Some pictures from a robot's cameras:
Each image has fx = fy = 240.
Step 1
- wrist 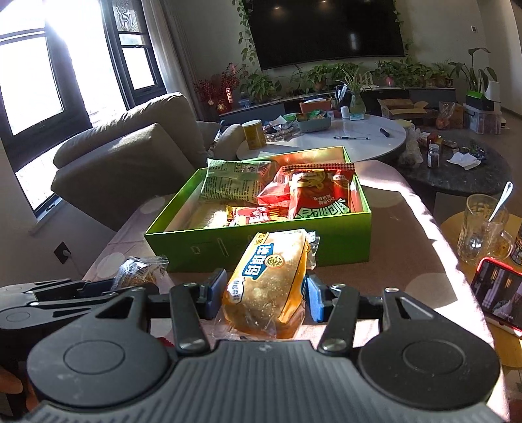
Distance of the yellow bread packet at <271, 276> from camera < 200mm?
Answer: yes
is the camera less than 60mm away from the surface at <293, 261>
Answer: no
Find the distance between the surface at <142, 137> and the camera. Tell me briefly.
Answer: Close to 541mm.
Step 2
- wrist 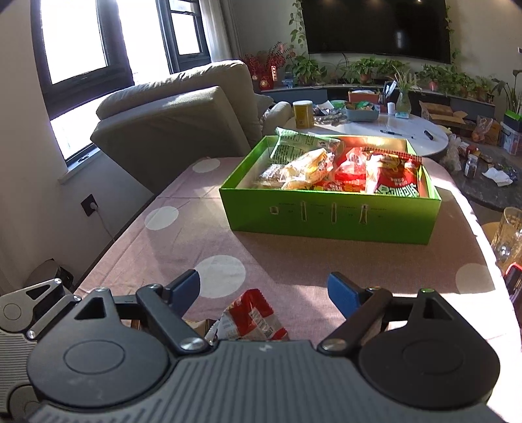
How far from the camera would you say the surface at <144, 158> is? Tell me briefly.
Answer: Roughly 771mm.
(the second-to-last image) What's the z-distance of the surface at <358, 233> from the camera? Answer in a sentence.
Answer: I'd say 235mm.
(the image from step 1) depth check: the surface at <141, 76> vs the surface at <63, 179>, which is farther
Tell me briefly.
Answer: The surface at <141, 76>.
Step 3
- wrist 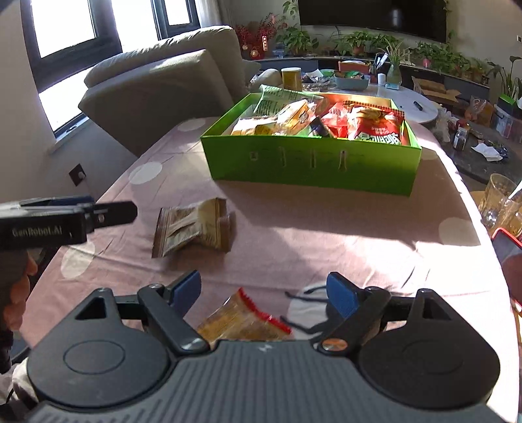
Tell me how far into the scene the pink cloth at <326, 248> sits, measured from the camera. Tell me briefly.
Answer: 230mm or so.
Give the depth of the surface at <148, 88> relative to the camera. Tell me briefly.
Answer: 569mm.
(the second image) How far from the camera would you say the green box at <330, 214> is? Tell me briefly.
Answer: Maybe 278mm.
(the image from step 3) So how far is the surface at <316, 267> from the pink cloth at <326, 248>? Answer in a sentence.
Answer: I'd say 25mm.
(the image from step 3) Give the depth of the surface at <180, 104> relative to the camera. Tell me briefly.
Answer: Around 629mm.
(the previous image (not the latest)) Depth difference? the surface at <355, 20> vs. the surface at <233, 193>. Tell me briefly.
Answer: 1375mm, approximately.
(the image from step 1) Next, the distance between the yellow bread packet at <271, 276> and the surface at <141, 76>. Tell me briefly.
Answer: About 2445mm apart.
